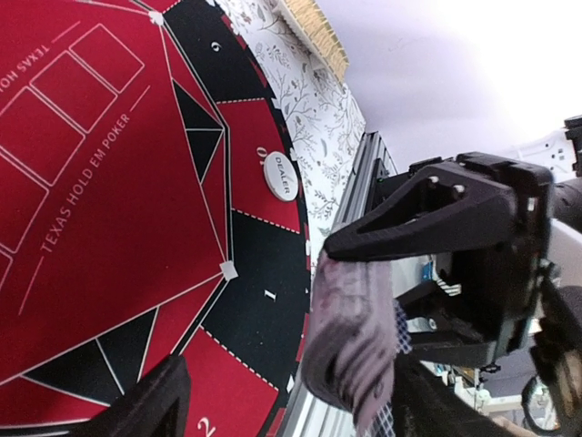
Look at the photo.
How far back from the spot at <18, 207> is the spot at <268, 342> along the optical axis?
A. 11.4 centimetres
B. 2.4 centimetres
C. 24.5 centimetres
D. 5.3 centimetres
A. 11.4 centimetres
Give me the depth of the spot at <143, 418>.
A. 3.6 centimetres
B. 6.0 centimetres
B. 6.0 centimetres
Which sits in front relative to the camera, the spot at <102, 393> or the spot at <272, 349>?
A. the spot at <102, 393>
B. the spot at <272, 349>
A. the spot at <102, 393>
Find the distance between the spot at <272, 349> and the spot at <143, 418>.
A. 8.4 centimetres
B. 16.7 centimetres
B. 16.7 centimetres
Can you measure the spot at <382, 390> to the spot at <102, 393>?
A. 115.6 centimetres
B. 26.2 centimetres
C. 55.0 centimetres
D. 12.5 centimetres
D. 12.5 centimetres
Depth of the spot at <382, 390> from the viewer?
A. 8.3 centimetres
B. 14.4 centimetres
A. 8.3 centimetres
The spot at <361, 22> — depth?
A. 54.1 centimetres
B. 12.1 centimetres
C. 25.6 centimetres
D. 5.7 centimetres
A. 54.1 centimetres
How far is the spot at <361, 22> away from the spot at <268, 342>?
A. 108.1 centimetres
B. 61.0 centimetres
B. 61.0 centimetres
